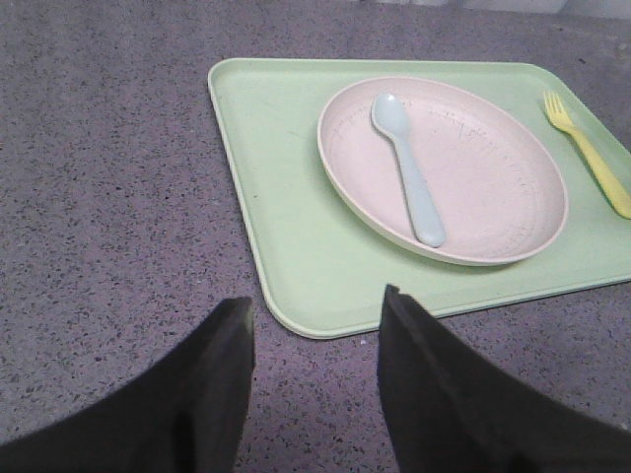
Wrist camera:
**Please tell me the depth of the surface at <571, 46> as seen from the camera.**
Depth: 61.8 cm.

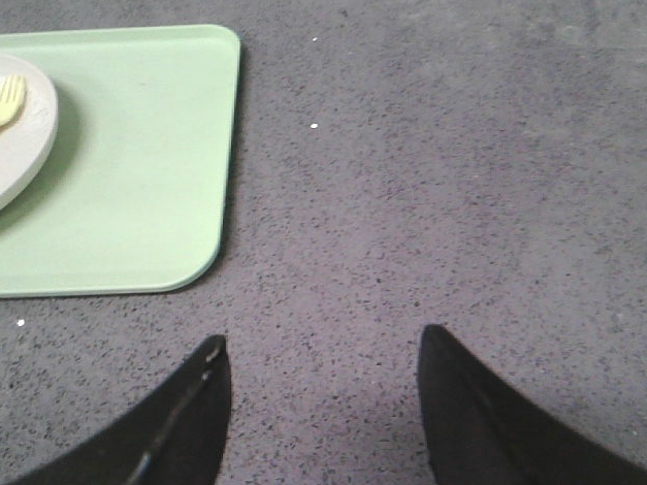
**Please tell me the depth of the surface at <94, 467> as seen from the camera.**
Depth: 6.6 cm.

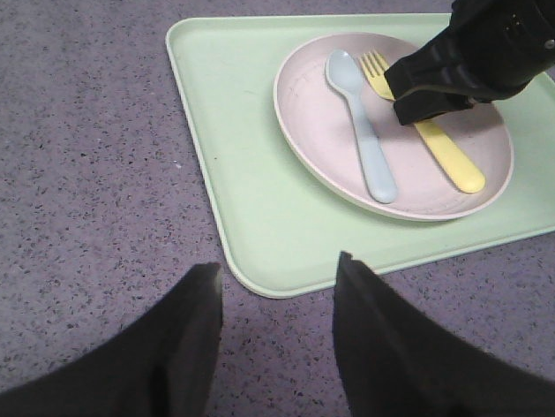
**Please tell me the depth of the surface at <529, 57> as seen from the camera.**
Depth: 24.8 cm.

